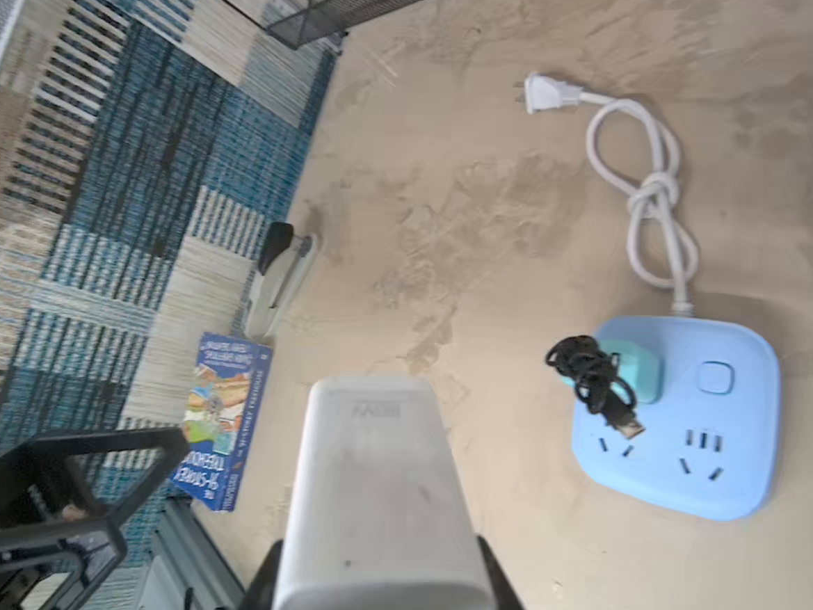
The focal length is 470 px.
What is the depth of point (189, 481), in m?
0.611
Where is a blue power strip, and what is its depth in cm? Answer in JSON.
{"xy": [697, 464], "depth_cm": 24.6}
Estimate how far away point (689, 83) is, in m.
0.327
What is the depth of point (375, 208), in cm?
53.5
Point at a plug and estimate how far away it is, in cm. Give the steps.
Position in the image: (549, 93)
Opposite edges: (523, 90), (573, 105)
Apparent span = √((573 - 523)² + (105 - 90)²) = 52 px
Physical span ≈ 4.2 cm
Depth = focal length × physical span / apparent span = 470 × 4.2 / 52 = 38.0 cm
